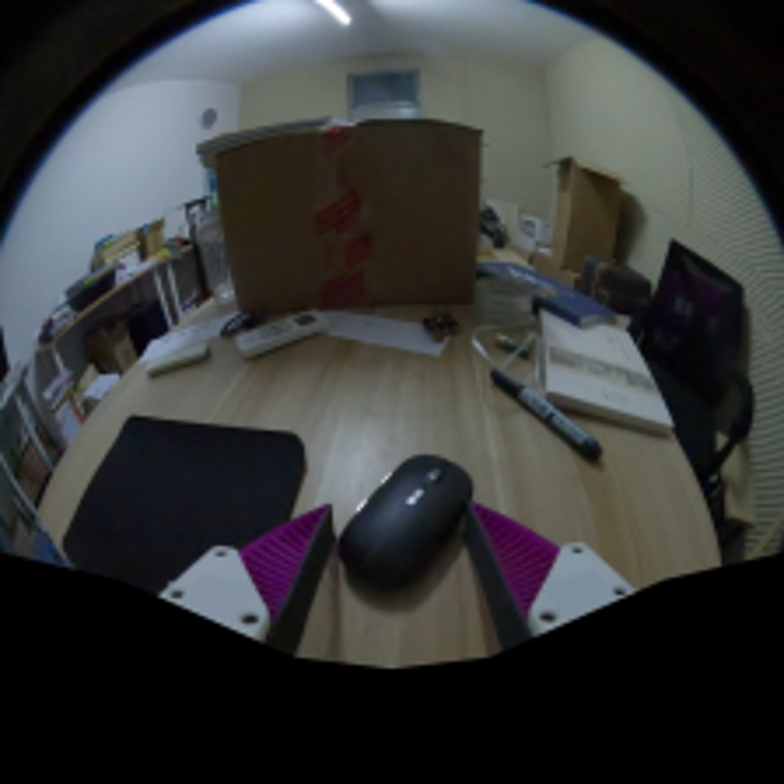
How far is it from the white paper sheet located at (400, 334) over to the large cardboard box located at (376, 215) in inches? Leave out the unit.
7.2

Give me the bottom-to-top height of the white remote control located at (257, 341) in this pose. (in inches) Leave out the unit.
0.8

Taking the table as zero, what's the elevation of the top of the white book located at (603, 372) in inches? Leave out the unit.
0.7

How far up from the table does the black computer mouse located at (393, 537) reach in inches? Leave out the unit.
1.5

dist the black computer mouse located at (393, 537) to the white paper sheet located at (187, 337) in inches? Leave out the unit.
19.7

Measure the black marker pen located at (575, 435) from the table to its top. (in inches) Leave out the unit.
0.6

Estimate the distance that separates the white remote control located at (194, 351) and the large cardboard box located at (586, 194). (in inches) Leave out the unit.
83.8

